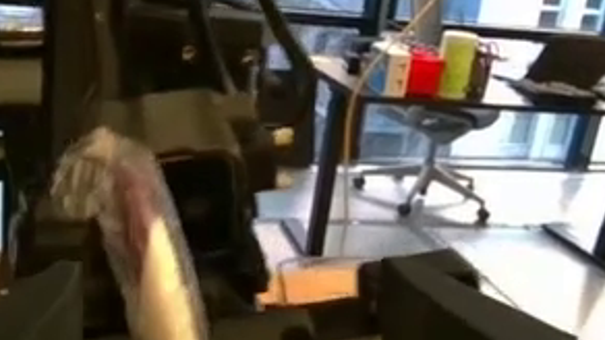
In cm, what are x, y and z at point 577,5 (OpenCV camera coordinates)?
(158.3, -97.5, 430.5)

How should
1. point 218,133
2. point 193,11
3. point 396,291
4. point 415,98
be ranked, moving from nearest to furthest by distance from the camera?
point 396,291, point 218,133, point 193,11, point 415,98

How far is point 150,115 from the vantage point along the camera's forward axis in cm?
20.3

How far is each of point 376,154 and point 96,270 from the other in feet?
12.764

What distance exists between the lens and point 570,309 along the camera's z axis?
120.26 inches

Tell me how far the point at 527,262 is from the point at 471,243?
26.2cm

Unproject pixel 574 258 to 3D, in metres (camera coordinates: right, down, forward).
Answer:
(1.310, 0.434, 3.597)

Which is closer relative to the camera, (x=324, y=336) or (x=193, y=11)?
(x=324, y=336)

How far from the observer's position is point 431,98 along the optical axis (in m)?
2.539

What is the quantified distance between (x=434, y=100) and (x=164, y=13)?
234.5 cm

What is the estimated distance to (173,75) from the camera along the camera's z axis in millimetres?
259

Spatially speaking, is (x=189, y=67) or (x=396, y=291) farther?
(x=189, y=67)

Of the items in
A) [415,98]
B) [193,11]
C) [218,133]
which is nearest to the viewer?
[218,133]

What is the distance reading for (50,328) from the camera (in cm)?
7.9

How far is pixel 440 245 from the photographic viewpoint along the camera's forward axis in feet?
11.228

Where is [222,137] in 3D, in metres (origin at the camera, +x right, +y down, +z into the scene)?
(-0.024, -0.010, 0.199)

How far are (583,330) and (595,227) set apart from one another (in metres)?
1.145

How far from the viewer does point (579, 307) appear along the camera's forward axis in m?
3.087

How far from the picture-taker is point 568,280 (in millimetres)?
3321

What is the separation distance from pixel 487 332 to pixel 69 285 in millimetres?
53

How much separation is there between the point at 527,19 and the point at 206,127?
170.27 inches

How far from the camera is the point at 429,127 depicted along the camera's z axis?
378.8 centimetres

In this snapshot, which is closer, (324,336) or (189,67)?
(324,336)
